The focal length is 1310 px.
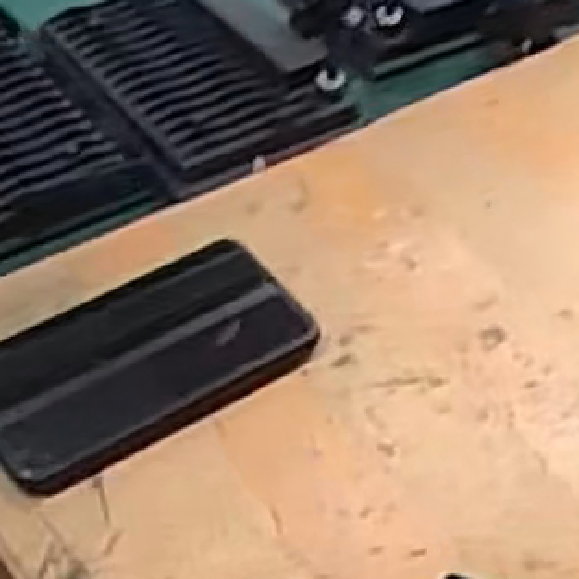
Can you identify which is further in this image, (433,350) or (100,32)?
(100,32)

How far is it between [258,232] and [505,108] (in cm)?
19.8

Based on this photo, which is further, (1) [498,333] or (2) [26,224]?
(2) [26,224]

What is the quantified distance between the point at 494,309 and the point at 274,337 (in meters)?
0.116

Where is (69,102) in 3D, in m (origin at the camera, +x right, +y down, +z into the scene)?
(-0.128, -0.109, 0.771)

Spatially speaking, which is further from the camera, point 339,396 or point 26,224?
point 26,224

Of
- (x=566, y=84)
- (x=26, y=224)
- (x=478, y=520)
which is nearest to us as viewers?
(x=478, y=520)

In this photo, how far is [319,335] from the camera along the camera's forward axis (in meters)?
0.617

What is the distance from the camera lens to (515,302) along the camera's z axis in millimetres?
657

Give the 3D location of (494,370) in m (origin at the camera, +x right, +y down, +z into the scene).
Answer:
(0.097, 0.038, 0.621)

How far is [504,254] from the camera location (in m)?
0.683

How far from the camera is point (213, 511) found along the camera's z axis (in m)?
0.545

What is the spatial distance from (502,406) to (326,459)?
0.091 metres

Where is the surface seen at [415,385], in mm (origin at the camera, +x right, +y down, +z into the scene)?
(58, 45, 610)

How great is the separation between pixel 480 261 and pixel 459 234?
2.2 centimetres

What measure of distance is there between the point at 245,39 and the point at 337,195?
166mm

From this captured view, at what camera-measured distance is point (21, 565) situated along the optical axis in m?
0.524

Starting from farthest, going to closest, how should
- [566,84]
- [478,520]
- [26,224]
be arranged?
1. [566,84]
2. [26,224]
3. [478,520]

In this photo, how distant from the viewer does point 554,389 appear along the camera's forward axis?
0.616 m

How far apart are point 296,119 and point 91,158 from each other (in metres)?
0.119

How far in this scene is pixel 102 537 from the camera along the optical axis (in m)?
0.533

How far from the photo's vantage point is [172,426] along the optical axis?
576 mm

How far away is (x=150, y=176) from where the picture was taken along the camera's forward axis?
0.726m
